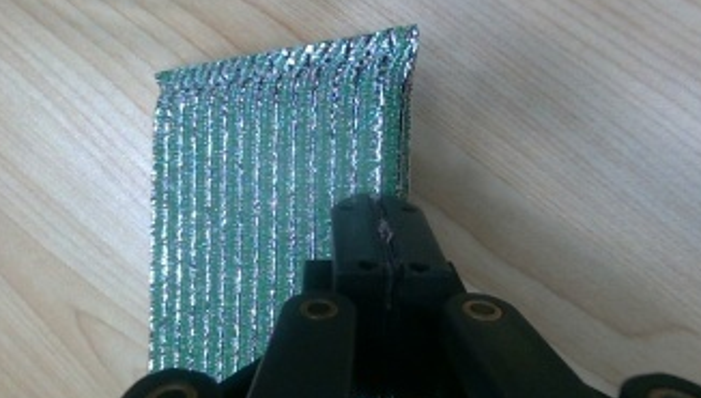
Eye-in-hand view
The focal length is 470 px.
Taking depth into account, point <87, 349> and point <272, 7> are 13.9 cm apart.
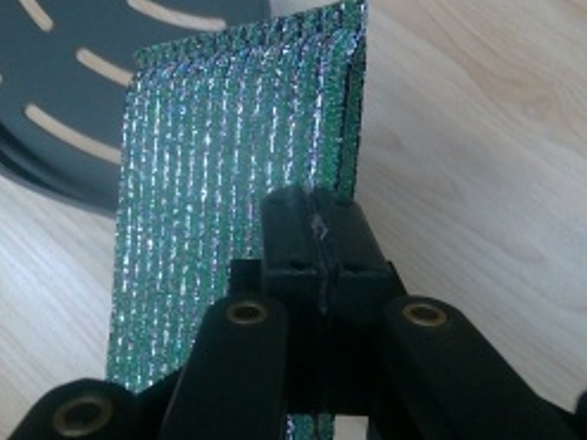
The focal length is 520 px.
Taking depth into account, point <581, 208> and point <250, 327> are 23.2 cm apart.
